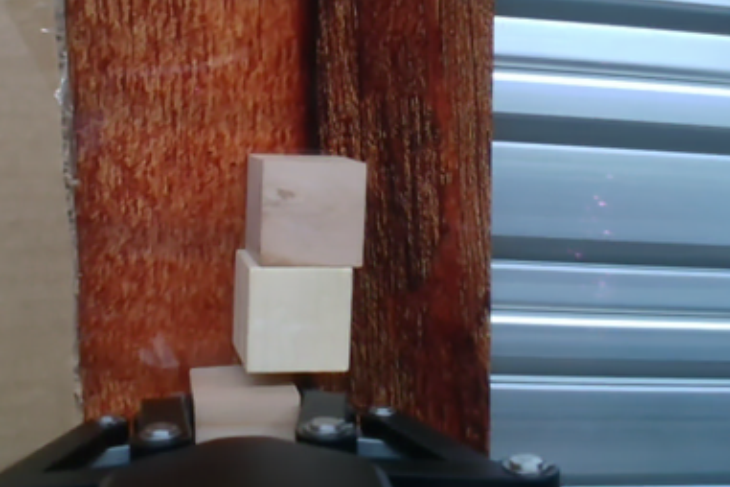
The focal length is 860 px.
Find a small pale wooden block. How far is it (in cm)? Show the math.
Position in the image: (294, 300)
Edges: (290, 370), (294, 267)
Span in pixels = sqrt((294 - 290)**2 + (370 - 267)**2) = 103 px
Actual span ~ 2.9 cm
Depth = focal length * actual span / span in pixels = 860 * 2.9 / 103 = 24.2 cm
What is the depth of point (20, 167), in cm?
25.1
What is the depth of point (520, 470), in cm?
13.6
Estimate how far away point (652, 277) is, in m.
0.294
